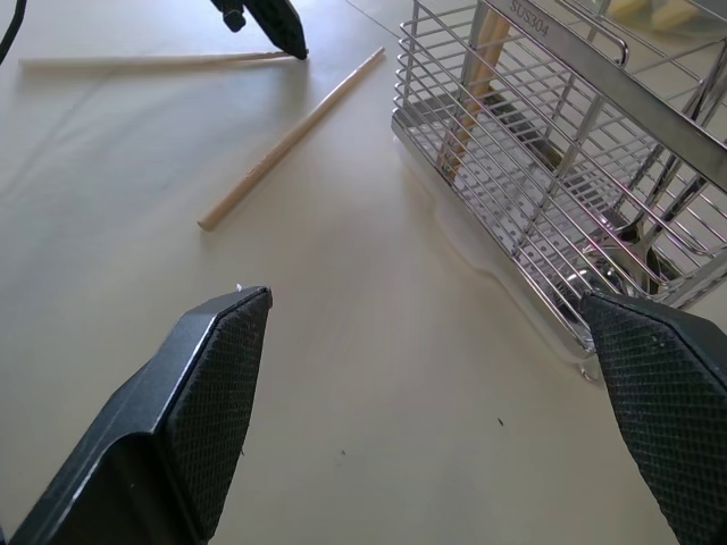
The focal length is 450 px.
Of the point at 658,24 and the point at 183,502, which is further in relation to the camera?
the point at 658,24

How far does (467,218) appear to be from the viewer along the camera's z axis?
289 millimetres

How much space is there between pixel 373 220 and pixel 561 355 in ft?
0.45

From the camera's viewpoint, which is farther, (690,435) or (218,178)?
(218,178)

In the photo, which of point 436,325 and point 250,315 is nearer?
point 250,315

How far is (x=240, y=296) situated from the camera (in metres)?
0.09

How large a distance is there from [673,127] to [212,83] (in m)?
0.34

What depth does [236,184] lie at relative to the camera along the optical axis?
300 millimetres

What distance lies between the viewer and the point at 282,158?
321mm

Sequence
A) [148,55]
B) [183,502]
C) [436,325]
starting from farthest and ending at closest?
[148,55], [436,325], [183,502]

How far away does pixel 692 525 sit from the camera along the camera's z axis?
65mm

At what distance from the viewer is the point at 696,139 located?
126 mm

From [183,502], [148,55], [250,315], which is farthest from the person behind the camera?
[148,55]

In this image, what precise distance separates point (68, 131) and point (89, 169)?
0.05 metres

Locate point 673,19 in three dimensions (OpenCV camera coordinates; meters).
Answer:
(0.280, -0.226, 0.395)

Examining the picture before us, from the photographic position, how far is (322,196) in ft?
0.99

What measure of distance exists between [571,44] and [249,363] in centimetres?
14.9

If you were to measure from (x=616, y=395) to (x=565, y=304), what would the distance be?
0.17m

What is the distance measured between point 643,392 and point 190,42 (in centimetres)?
44.6

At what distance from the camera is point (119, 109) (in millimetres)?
346

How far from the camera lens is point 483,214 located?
11.64 inches

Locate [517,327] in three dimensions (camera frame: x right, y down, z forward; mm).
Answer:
(89, 31, 250)

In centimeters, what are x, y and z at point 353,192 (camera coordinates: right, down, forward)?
(-0.3, -5.5, 30.6)
